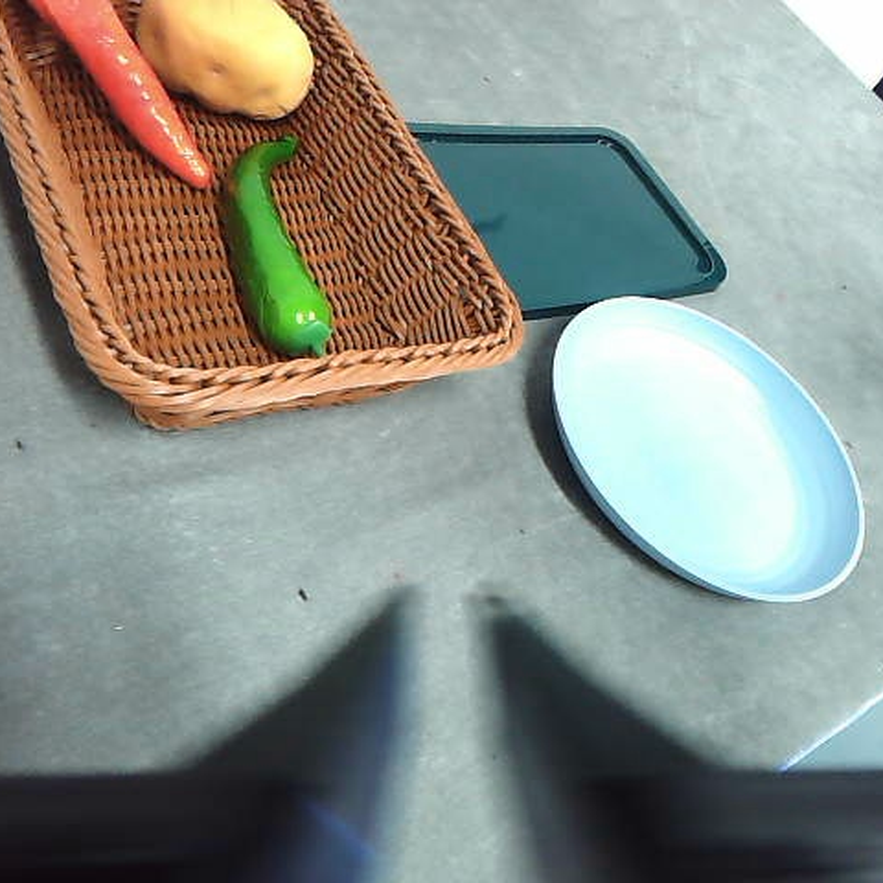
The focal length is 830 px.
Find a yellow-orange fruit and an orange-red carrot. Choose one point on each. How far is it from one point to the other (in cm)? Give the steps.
Yellow-orange fruit: at (229, 54), depth ≈ 41.7 cm
Orange-red carrot: at (126, 76), depth ≈ 38.5 cm
Gap in the image plane ≈ 4.6 cm
Depth gap = 41.7 - 38.5 = 3.2 cm
Straight-line distance = √(gap in the image plane² + depth gap²) = √(4.6² + 3.2²) = 5.6 cm
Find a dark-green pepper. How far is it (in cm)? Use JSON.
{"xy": [275, 251], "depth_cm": 37.1}
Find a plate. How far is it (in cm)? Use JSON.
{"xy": [709, 451], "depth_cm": 48.3}
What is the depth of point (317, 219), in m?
0.442
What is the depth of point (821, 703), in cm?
40.9
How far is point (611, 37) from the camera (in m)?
0.755
